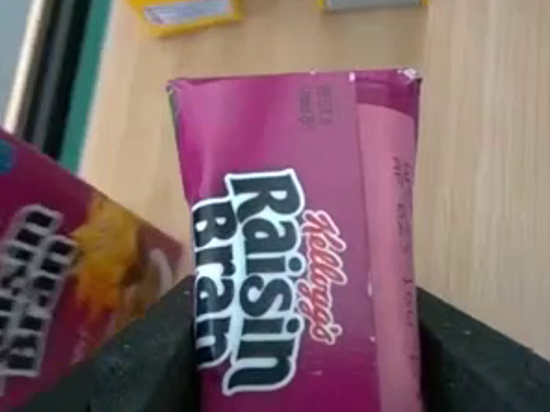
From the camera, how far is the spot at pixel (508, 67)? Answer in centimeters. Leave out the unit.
22.6
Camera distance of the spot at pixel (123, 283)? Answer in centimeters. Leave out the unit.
18.8
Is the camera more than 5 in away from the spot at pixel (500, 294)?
yes
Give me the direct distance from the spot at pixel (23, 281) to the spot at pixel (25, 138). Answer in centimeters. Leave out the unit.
17.6
